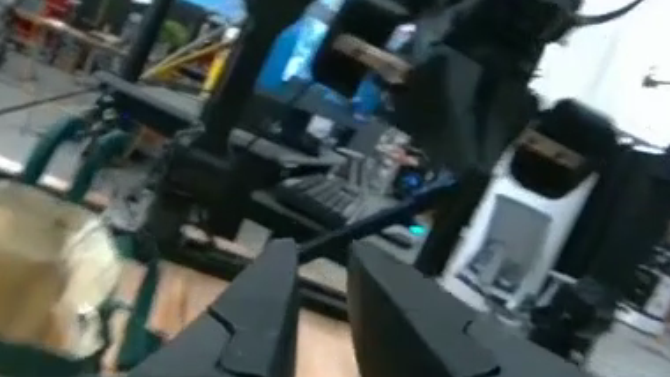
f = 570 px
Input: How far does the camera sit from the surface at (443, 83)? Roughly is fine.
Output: about 0.33 meters
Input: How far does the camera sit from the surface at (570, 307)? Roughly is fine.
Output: about 0.91 meters
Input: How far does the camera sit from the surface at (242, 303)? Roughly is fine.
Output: about 0.08 meters
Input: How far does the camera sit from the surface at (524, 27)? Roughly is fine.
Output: about 0.34 meters
